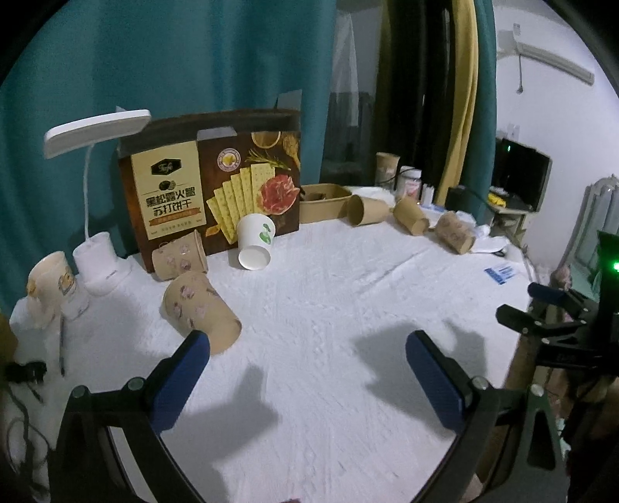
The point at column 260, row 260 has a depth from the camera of 39.8 centimeters.
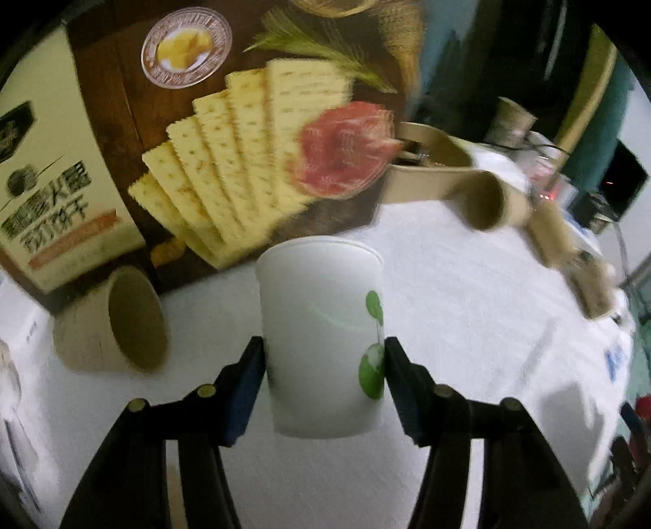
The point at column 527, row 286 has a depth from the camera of 22.6 centimeters.
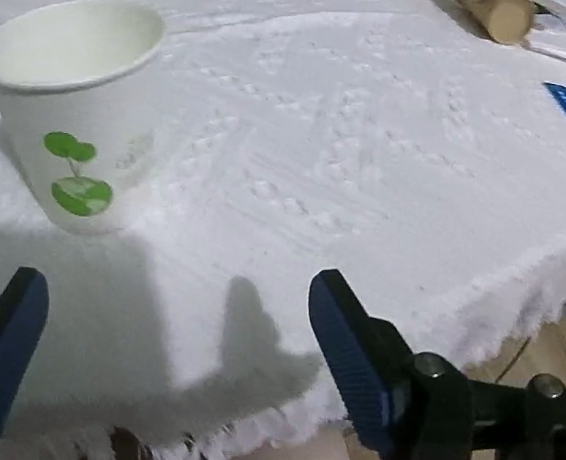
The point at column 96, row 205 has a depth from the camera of 17.2 centimeters.
